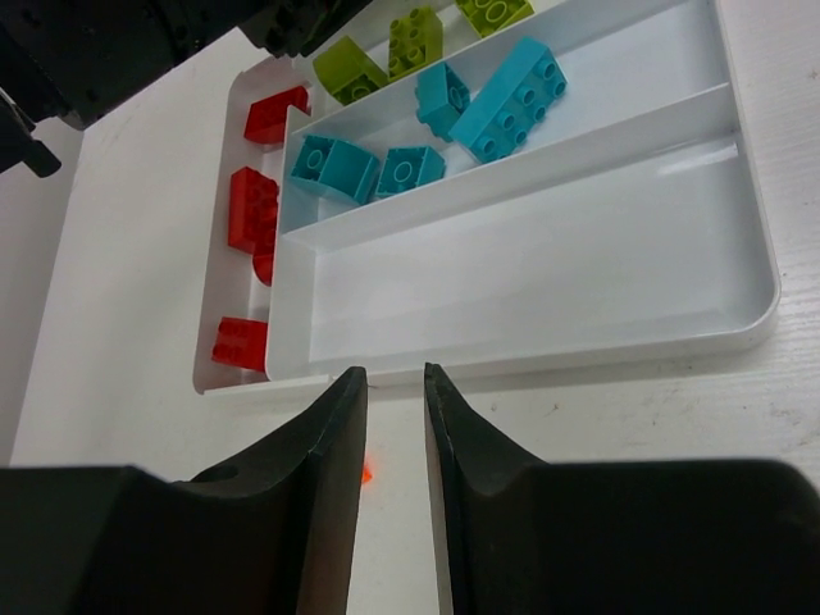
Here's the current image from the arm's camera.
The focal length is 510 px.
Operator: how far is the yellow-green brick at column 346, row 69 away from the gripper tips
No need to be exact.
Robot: The distance separating the yellow-green brick at column 346, row 69 from the fingertips is 26 cm.
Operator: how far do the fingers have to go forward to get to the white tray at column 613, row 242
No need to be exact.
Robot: Along the gripper's pointing direction, the white tray at column 613, row 242 lies ahead of the fingertips by 10 cm.
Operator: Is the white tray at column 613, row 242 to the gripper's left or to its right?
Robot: To grasp the white tray at column 613, row 242, the jaws have to slide right.
